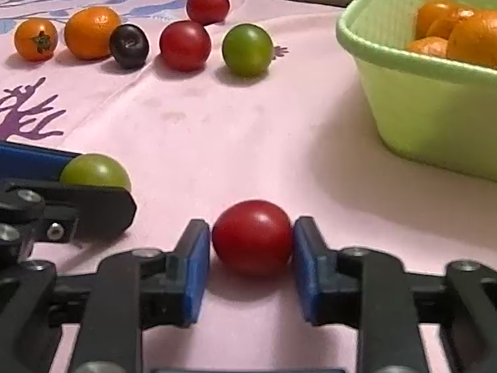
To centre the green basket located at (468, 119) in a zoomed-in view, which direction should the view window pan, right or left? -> right
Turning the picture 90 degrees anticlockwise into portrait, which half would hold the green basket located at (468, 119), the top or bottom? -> top
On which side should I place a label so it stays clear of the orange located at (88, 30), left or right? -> right
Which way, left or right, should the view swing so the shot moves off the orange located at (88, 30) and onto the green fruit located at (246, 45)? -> right
